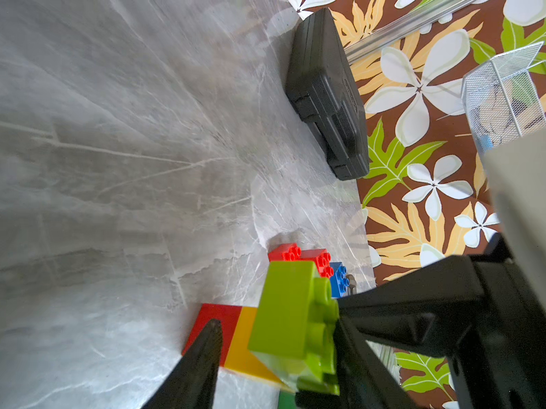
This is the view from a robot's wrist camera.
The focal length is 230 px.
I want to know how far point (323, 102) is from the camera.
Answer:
About 13 inches
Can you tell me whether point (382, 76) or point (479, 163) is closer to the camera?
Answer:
Point (479, 163)
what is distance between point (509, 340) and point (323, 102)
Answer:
About 12 inches
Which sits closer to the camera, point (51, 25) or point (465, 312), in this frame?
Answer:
Point (465, 312)
